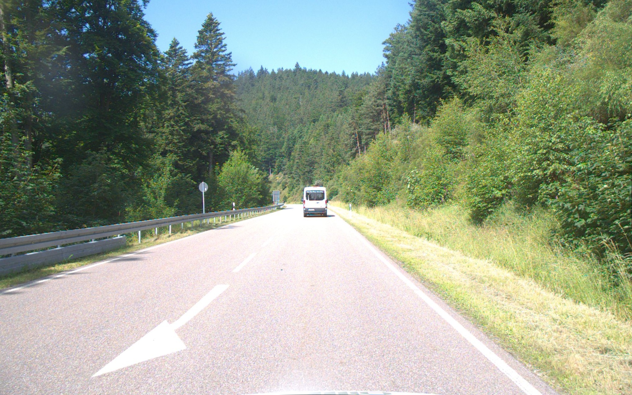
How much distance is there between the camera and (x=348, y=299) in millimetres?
8224

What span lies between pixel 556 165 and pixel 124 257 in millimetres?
11712

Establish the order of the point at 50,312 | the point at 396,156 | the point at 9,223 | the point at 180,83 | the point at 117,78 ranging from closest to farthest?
the point at 50,312
the point at 9,223
the point at 117,78
the point at 396,156
the point at 180,83

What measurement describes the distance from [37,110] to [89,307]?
3113cm

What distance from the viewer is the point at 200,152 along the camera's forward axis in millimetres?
75409

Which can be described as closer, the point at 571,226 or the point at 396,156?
the point at 571,226

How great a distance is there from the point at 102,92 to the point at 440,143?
27331 millimetres

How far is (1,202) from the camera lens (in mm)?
15800

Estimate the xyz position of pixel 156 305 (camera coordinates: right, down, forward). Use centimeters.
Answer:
(-243, 156, 784)

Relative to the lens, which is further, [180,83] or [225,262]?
[180,83]

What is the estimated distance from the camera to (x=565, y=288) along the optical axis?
8.98 meters

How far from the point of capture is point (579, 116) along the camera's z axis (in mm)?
14576

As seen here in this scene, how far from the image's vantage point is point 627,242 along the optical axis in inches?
353

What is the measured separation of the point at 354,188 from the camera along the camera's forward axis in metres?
65.2

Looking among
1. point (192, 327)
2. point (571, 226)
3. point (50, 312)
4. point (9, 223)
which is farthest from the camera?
point (9, 223)

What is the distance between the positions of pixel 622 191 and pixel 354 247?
903cm

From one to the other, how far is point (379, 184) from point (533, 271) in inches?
1518

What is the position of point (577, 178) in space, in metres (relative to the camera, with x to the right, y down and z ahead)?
(5.29, -0.30, 10.95)

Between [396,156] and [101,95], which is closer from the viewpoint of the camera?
[101,95]

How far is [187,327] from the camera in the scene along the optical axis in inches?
255

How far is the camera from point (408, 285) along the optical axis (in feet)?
31.4

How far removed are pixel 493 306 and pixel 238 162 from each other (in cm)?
6954

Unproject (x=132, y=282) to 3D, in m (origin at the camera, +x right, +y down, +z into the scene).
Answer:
(-3.50, 1.56, 9.86)
